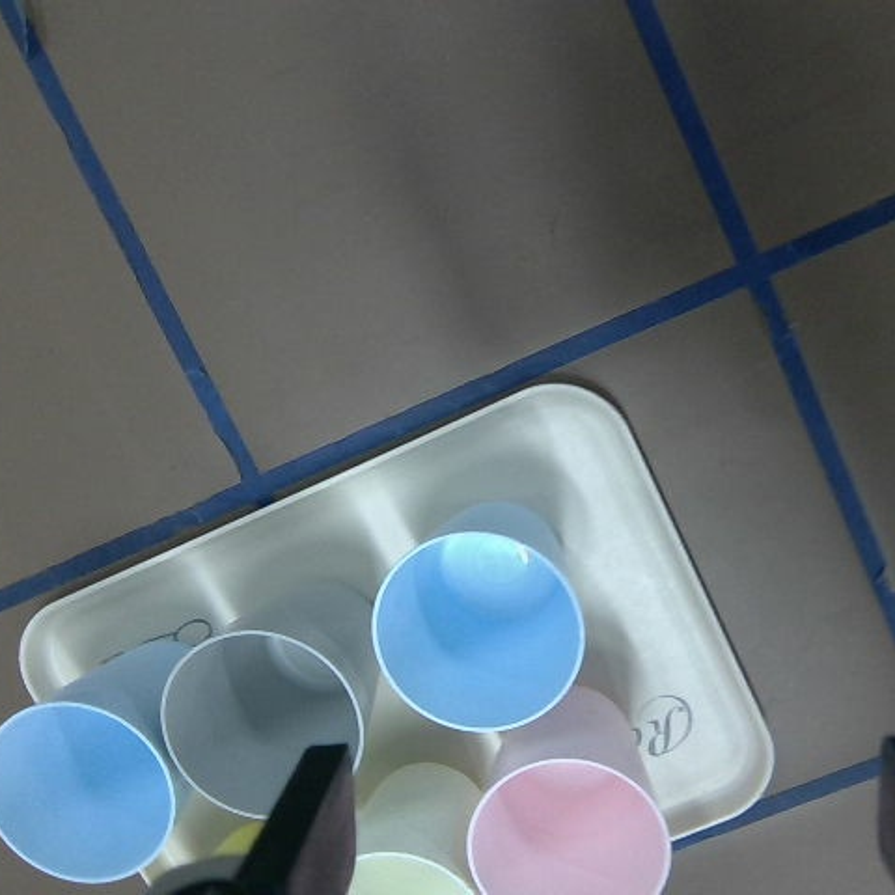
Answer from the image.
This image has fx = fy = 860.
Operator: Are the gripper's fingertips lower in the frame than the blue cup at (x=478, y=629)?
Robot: Yes.
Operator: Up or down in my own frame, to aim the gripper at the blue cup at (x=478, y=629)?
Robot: Down.
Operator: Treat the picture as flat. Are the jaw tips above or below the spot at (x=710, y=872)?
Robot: Above.
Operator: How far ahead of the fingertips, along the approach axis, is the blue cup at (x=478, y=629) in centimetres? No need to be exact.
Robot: Around 22 cm.
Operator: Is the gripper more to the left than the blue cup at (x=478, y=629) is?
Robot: No.
